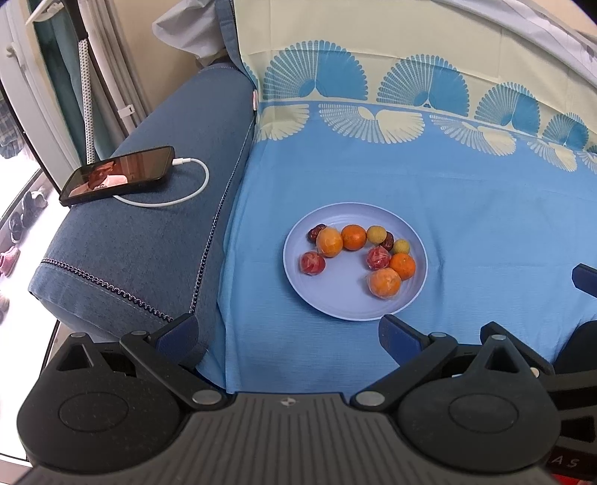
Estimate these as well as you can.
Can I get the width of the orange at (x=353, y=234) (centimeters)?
3.4 centimeters.
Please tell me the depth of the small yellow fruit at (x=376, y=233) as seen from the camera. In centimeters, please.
37.1 centimeters.
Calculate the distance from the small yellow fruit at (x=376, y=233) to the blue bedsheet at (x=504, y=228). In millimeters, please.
272 millimeters.
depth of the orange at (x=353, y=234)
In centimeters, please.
37.7 centimeters.
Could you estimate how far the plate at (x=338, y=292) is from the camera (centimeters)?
35.5 centimeters.
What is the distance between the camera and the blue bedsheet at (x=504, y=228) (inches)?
15.5 inches.
